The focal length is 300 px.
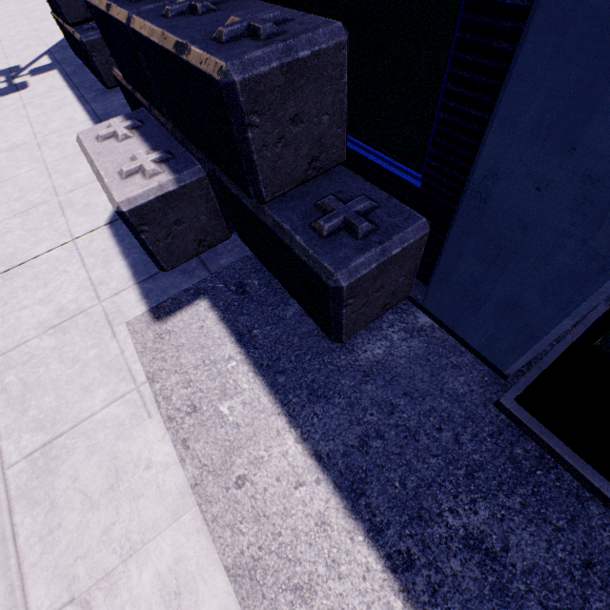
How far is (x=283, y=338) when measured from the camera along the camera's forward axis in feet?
10.3

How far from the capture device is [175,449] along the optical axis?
2693mm

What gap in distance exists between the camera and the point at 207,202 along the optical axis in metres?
3.31

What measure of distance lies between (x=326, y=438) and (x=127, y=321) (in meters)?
2.55

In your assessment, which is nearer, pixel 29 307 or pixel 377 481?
pixel 377 481

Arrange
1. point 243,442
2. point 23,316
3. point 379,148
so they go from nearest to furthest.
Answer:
1. point 243,442
2. point 379,148
3. point 23,316

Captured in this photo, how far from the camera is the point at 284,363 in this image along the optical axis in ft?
9.76

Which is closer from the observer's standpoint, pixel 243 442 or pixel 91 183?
pixel 243 442

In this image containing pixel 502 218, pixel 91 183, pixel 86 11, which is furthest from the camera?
pixel 86 11

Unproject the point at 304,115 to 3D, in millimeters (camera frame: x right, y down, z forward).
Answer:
(-3, -1375, 2217)

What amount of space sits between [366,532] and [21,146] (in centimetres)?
850

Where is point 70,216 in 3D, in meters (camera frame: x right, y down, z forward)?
(-3.44, -1.29, 4.46)

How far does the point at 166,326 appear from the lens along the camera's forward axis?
3365mm

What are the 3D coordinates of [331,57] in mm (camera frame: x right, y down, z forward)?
(177, -1668, 2057)

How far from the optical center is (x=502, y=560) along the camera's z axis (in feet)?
6.63

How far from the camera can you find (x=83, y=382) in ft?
10.2

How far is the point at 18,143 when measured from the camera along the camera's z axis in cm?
604

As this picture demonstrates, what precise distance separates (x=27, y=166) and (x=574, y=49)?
7.55 meters

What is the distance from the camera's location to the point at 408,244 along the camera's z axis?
7.52 feet

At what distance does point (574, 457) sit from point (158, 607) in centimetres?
314

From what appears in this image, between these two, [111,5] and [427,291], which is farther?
[111,5]

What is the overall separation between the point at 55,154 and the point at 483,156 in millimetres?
7065

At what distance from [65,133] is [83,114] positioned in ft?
2.61
